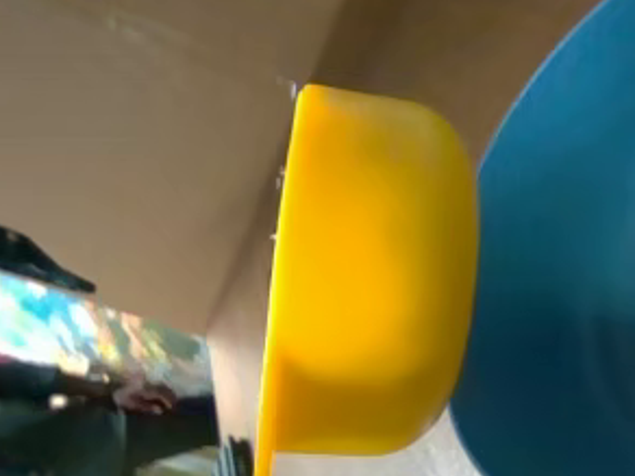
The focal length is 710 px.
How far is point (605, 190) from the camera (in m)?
0.270
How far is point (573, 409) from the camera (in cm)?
25.1
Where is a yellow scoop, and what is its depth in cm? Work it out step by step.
Pixel: (379, 222)
Edges: (267, 321), (464, 342)
Apparent size = sqrt((464 - 267)^2 + (342 - 321)^2) = 198 px
True size ≈ 3.1 cm
Depth = focal length * true size / apparent size = 710 * 3.1 / 198 = 11.1 cm
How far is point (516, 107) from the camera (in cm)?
26.3
